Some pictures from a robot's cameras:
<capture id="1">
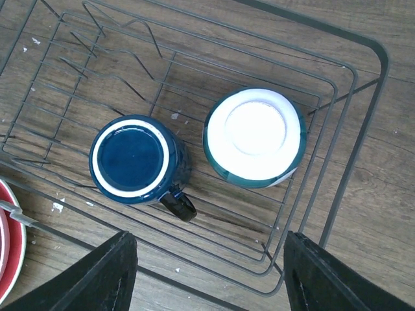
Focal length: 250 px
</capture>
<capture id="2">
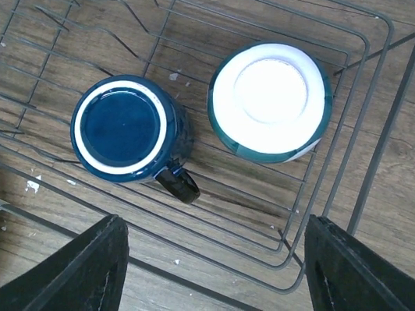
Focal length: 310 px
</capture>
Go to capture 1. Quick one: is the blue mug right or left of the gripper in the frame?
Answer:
left
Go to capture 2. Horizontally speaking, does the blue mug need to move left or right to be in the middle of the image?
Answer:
right
